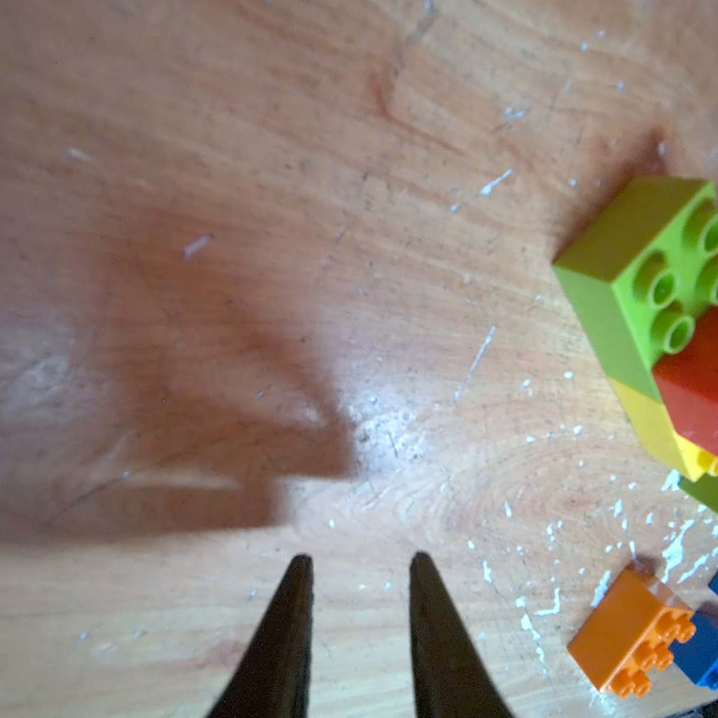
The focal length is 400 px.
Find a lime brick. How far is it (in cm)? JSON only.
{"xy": [643, 273], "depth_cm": 9.5}
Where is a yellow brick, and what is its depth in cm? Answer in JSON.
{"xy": [663, 442], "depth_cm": 13.7}
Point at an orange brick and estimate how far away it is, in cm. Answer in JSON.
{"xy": [639, 619], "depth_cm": 17.6}
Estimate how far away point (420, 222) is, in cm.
9.0
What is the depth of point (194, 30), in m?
0.065
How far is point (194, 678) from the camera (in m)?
0.116
